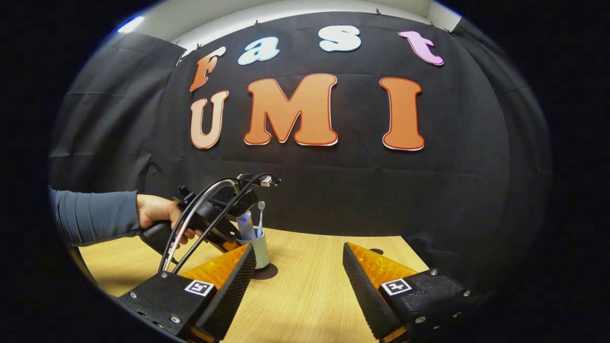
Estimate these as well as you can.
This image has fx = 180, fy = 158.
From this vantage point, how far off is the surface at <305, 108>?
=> 52.2 centimetres
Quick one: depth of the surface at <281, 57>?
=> 52.5 centimetres
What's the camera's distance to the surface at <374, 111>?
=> 47.2 centimetres
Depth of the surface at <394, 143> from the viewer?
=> 47.0 centimetres
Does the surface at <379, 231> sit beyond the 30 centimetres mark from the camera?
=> yep
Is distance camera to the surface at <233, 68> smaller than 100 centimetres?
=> yep
